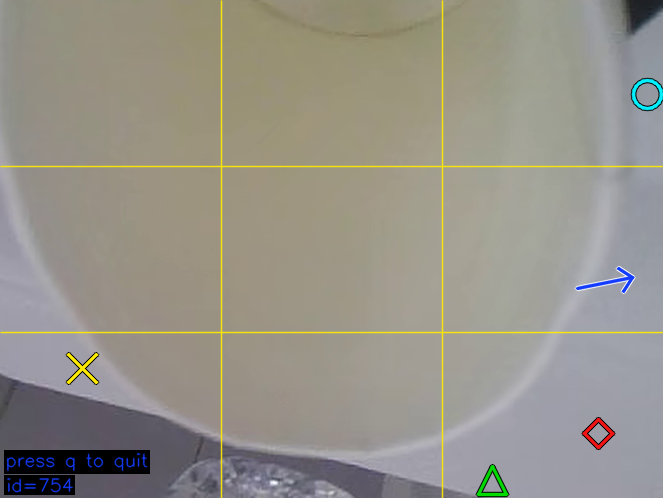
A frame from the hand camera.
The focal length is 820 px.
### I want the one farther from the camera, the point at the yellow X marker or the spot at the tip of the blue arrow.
The point at the yellow X marker

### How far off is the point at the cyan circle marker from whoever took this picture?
Approximately 9.7 in

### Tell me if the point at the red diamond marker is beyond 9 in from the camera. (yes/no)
Yes

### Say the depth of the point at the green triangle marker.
Approximately 21.7 in

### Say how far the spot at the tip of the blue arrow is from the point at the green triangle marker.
Approximately 10.6 in

